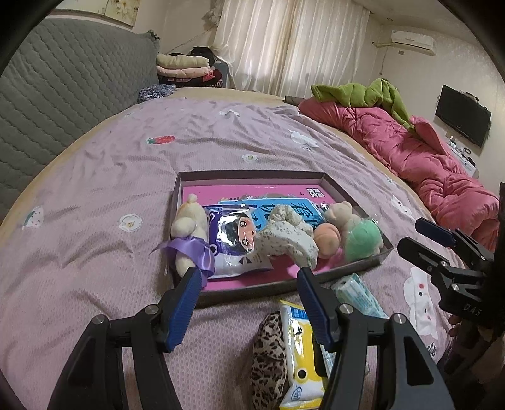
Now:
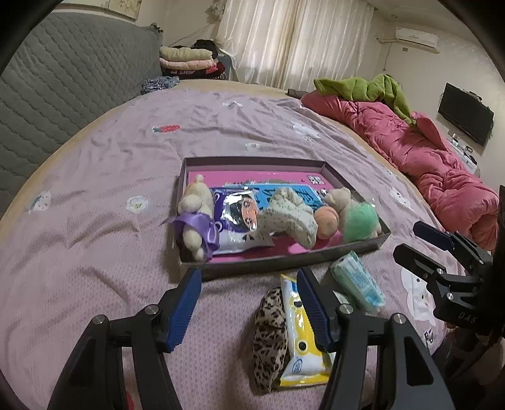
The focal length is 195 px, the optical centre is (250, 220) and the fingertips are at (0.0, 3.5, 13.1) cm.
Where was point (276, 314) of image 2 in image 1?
[275, 346]
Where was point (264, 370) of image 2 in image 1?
[262, 398]
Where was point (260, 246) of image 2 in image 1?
[258, 269]
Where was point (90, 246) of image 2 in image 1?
[83, 267]
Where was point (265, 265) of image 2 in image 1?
[263, 290]
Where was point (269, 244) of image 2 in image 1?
[267, 266]
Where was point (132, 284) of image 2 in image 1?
[125, 310]
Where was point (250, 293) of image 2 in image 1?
[248, 319]
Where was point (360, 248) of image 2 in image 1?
[362, 266]
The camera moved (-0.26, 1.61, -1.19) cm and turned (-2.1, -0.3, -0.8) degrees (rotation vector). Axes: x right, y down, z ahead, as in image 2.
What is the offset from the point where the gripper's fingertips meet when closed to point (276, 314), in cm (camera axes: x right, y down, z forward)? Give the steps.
Same point in image 1: (275, 346)
Lens distortion: too large to triangulate
Depth: about 13.9 cm
Right of the camera: about 2.0 cm
Down from the camera: about 7.4 cm
From the fingertips = (right, down, depth) - fingertips = (2.0, 7.4, 13.9) - (0.0, 3.5, 13.1) = (2.0, 3.9, 0.8) cm
If I closed now, would that point be between the fingertips? no
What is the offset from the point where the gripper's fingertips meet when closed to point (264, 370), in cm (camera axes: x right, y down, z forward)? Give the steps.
Same point in image 1: (262, 398)
Lens distortion: too large to triangulate
Depth: about 12.2 cm
Right of the camera: about 1.1 cm
Down from the camera: about 12.0 cm
From the fingertips = (right, down, depth) - fingertips = (1.1, 12.0, 12.2) - (0.0, 3.5, 13.1) = (1.1, 8.5, -0.9) cm
If I closed now, would that point be between the fingertips? no
